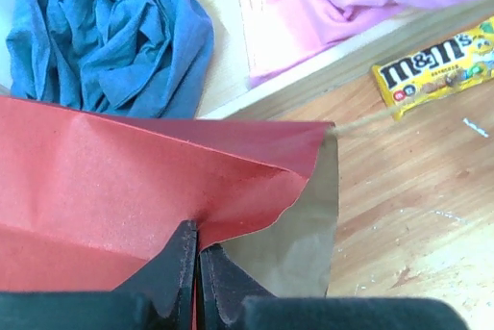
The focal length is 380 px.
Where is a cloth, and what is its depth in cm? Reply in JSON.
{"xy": [118, 43], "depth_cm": 42.6}
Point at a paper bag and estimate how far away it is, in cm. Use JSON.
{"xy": [13, 193], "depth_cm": 16.7}
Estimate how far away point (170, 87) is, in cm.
42.1
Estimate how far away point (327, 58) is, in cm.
37.6
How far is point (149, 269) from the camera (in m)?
0.097
